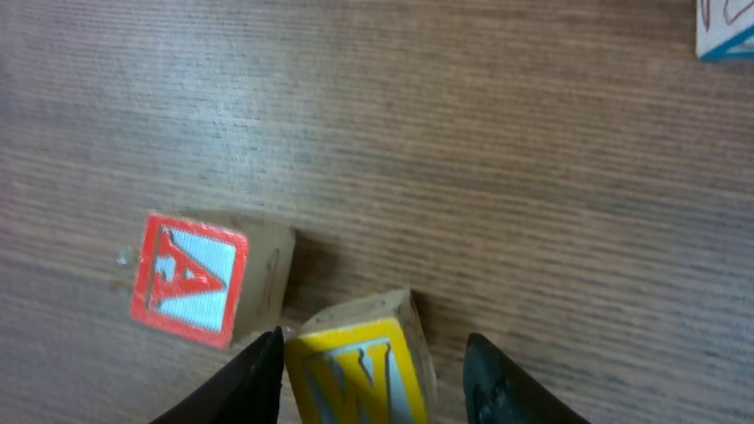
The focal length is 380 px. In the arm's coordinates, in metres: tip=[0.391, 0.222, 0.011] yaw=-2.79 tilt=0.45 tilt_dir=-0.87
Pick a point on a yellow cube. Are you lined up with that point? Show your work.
Yellow cube: at (357, 352)
Spot straight below the gripper: (372, 351)
Offset right in the picture ~ -0.002 m
Offset up in the picture ~ 0.003 m
Picture right, in the arm's axes = (cos(yaw), sin(yaw)) = (cos(-2.79), sin(-2.79)) = (-0.939, -0.344)
Picture up, in the arm's axes = (-sin(yaw), cos(yaw)) = (0.344, -0.939)
Move = offset right * picture right + offset up * picture up = -0.002 * (-0.939, -0.344) + 0.003 * (0.344, -0.939) = (0.003, -0.002) m
Target = tip + move = (0.391, 0.222) + (0.003, -0.002) = (0.394, 0.220) m
Distance to move = sqrt(0.003**2 + (-0.002)**2) = 0.004 m
Lined up (within 0.02 m)? 0.004 < 0.02, so yes
